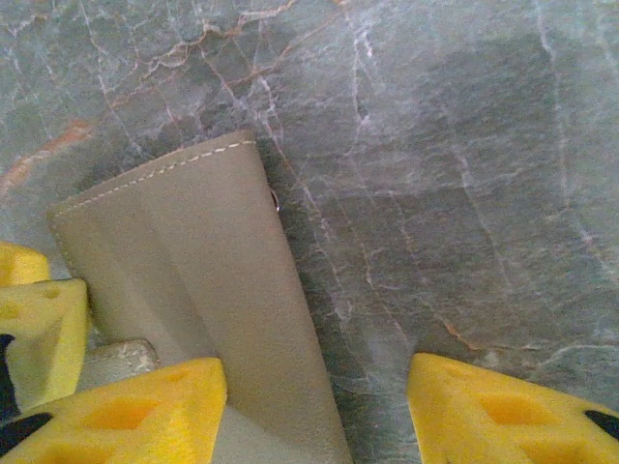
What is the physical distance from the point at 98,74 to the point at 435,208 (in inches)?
3.77

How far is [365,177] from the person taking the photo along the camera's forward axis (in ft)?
0.272

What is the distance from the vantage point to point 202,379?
7.9 cm

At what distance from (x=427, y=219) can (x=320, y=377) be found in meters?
0.045

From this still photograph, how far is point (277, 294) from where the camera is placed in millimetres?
84

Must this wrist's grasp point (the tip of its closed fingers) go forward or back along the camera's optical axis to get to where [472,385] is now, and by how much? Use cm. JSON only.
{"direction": "back", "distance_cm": 2.0}

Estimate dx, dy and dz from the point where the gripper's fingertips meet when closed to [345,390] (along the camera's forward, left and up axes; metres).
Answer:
(0.008, -0.008, -0.008)

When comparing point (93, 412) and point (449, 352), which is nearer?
point (93, 412)

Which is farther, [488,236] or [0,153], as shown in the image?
[0,153]

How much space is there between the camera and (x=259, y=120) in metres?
0.089

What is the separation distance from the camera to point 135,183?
0.086 m

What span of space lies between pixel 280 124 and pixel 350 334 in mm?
55

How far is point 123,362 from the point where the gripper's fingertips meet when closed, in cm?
5.0

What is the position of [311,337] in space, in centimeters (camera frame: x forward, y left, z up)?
(8.9, 0.0, -2.6)

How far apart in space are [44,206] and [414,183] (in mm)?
123

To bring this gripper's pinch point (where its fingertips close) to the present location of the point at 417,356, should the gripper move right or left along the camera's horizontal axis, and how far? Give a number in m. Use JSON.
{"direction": "right", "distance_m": 0.024}

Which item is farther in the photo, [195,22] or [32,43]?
[32,43]

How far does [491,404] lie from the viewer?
7.1cm

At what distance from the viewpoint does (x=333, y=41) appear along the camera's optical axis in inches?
3.05

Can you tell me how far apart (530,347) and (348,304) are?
0.041m

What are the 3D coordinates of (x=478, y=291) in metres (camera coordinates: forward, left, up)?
(0.081, -0.035, -0.013)

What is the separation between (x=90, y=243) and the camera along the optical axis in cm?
9.8

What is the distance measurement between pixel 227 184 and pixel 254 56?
1.19 inches

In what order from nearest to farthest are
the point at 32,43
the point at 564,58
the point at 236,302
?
the point at 564,58
the point at 236,302
the point at 32,43

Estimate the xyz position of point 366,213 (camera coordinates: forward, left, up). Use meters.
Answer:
(0.085, -0.012, 0.004)

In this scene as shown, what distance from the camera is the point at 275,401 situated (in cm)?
9.1

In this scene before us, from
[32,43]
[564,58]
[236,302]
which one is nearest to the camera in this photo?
[564,58]
